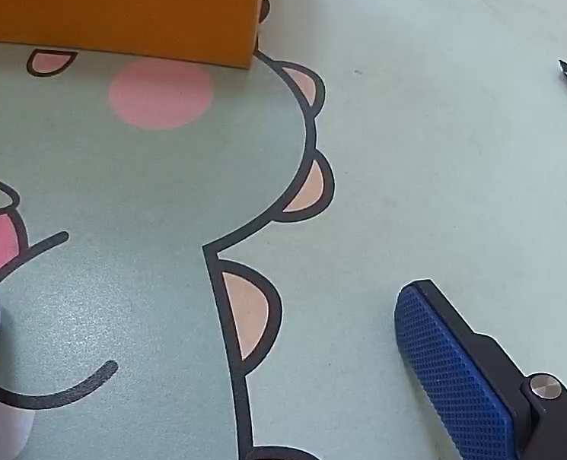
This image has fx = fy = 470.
What's the camera's distance to the point at column 385, row 445? (Unit: centimetres) A rough figure will do. Reply in plain English. Answer: Approximately 11 centimetres.
If you measured straight from the point at column 385, row 445 to the point at column 271, row 42 with a ruler, what would you get? (Unit: centimetres) A rough figure will do. Reply in plain English. Answer: Roughly 14 centimetres.
Nearer to camera: the point at column 93, row 206, or the point at column 271, row 42? Reply in plain English. Answer: I'd say the point at column 93, row 206.
